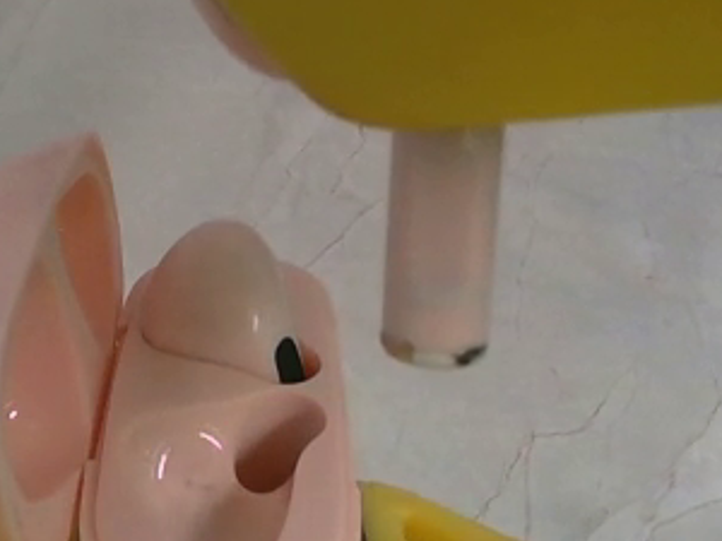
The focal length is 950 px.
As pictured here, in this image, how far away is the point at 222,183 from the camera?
12.01 inches

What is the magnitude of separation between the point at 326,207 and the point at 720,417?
13.0cm

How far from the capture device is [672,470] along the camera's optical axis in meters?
0.278

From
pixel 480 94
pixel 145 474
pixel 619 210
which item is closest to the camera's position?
pixel 480 94

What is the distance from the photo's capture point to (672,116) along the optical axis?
14.87 inches

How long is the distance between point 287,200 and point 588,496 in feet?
0.405

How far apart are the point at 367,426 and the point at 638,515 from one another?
7.4 cm

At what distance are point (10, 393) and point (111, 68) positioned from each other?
0.283 metres

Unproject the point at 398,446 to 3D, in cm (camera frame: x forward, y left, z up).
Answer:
(26.2, -0.9, -4.7)

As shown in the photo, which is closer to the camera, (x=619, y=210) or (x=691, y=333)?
(x=691, y=333)

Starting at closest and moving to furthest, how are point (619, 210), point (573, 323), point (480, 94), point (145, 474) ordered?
point (480, 94) < point (145, 474) < point (573, 323) < point (619, 210)

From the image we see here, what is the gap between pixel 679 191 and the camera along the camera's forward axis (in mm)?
351

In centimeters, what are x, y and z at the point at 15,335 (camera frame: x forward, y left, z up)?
(6.6, 2.5, -0.5)

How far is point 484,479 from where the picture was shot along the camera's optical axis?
0.262m

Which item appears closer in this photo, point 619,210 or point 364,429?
point 364,429

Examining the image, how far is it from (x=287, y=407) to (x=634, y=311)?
250 millimetres

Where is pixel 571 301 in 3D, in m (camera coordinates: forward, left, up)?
(0.308, -0.064, -0.009)

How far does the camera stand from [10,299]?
2.45 inches

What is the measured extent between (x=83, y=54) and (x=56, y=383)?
284mm

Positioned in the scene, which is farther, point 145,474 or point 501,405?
point 501,405

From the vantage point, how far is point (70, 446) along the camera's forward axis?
0.069 metres

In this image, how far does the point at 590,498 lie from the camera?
26.6 centimetres

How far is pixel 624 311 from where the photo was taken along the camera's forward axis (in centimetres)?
31.0
